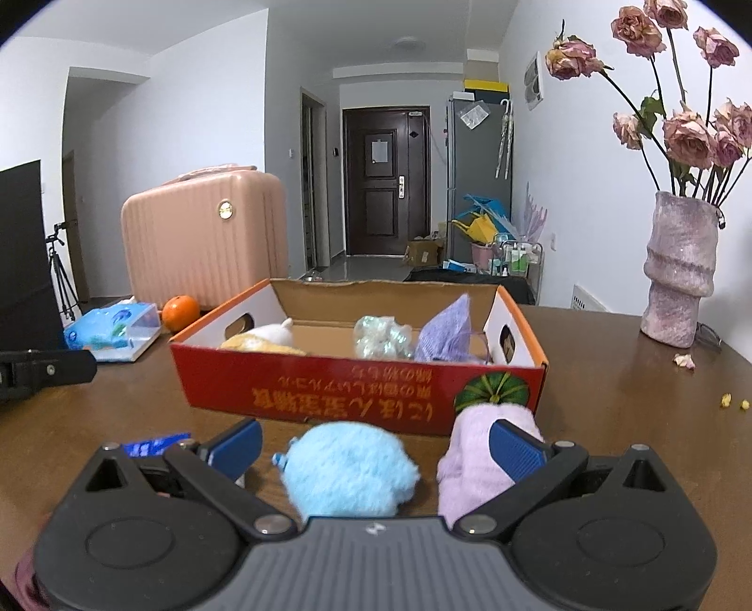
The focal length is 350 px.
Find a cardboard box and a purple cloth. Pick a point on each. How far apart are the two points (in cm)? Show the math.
Cardboard box: at (327, 385), depth ≈ 26.6 cm
Purple cloth: at (445, 338), depth ≈ 29.9 cm
Gap across the image ≈ 10.3 cm
Depth gap = 29.9 - 26.6 = 3.3 cm
Total distance = √(gap across the image² + depth gap²) = √(10.3² + 3.3²) = 10.8 cm
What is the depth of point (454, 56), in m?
3.022
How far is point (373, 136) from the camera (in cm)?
408.5
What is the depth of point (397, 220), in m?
4.529
